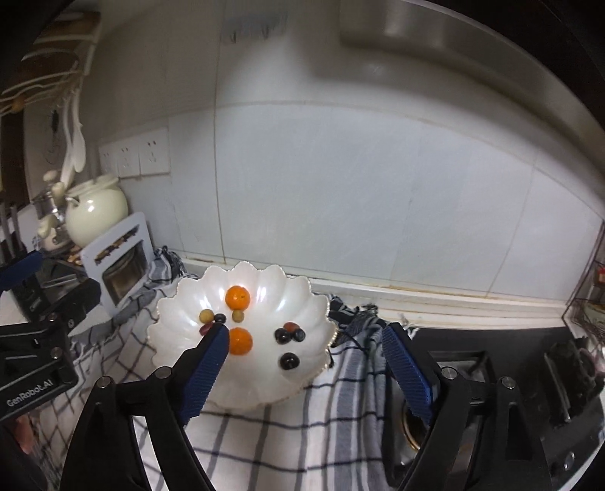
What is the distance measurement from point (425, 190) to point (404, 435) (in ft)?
1.193

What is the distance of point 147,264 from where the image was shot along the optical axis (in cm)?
44.1

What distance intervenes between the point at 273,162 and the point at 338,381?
0.344 meters

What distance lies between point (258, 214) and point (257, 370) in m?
0.259

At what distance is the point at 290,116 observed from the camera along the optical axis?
1.003 ft

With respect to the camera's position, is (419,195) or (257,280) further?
(257,280)

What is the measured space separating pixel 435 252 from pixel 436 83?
29.6 cm

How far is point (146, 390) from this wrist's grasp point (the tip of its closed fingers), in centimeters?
9.2

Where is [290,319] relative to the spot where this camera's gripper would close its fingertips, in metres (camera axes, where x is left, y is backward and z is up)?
(0.028, -0.265, -0.067)

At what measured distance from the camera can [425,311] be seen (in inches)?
17.01

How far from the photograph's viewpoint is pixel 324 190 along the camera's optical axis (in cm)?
36.1

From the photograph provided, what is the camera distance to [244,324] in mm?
381

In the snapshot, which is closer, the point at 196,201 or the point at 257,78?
the point at 257,78

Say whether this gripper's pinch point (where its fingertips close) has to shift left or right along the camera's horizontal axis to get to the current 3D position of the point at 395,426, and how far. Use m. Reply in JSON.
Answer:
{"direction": "right", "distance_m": 0.100}

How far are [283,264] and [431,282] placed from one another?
296 millimetres

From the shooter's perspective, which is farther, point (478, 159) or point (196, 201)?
point (196, 201)

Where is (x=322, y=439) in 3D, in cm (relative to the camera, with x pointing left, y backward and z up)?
(-2.0, -22.5, -22.3)

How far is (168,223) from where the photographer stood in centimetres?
43.9

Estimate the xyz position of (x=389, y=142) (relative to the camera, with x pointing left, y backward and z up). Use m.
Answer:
(-0.124, -0.303, 0.177)

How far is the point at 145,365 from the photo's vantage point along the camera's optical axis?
0.283 m

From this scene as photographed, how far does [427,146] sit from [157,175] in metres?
0.496

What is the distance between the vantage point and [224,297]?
40.6 centimetres

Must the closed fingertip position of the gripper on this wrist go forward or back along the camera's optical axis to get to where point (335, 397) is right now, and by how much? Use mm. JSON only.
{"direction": "forward", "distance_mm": 141}

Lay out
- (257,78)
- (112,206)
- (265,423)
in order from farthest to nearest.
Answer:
1. (112,206)
2. (257,78)
3. (265,423)

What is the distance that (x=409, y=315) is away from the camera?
0.429 meters

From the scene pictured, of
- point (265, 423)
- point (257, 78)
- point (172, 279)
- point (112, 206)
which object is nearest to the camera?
point (265, 423)

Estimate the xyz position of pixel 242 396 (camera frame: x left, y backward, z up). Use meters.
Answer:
(0.083, -0.257, -0.178)
